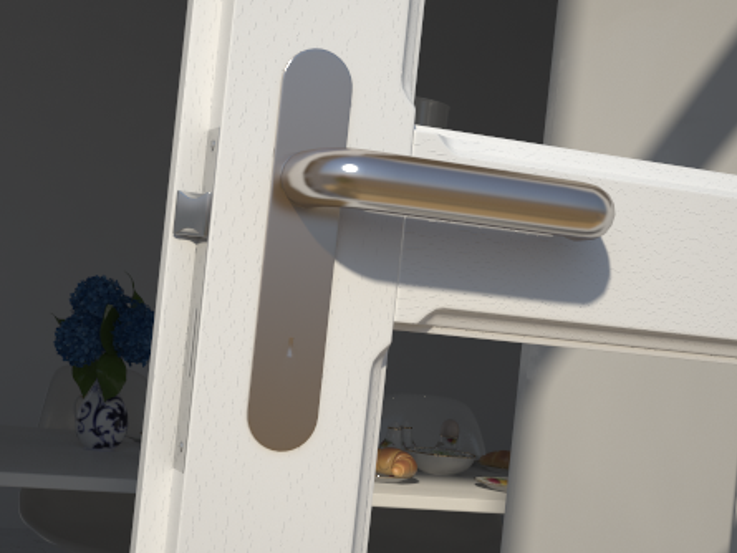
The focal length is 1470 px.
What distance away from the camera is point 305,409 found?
0.80m

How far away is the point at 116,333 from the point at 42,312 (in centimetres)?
306

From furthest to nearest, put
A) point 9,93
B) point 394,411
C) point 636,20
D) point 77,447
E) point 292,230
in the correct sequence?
point 9,93, point 394,411, point 77,447, point 636,20, point 292,230

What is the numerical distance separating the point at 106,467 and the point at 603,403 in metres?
1.34

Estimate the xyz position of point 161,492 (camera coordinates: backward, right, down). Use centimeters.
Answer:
(-79, -11, 12)

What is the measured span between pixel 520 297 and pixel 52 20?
5.31m

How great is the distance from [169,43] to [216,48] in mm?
5368

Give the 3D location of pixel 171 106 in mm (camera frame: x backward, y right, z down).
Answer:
(-6058, -814, -700)

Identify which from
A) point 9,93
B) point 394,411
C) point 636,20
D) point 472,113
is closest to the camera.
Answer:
point 636,20

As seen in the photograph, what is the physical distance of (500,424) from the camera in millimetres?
6650

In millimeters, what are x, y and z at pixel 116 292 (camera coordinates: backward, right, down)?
(-2968, -511, 32)

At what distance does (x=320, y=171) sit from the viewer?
75 cm

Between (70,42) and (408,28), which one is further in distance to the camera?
(70,42)

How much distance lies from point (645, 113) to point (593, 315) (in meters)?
0.80

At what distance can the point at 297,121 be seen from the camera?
2.60ft

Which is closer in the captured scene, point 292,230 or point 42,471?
point 292,230

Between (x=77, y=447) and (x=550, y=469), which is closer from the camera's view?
(x=550, y=469)

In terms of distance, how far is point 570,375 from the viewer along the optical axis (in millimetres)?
1706

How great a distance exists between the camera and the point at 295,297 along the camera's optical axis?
794 mm

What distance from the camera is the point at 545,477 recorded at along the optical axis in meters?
1.73

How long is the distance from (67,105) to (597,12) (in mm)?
4430

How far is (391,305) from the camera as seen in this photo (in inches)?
32.2

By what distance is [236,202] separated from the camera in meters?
0.78
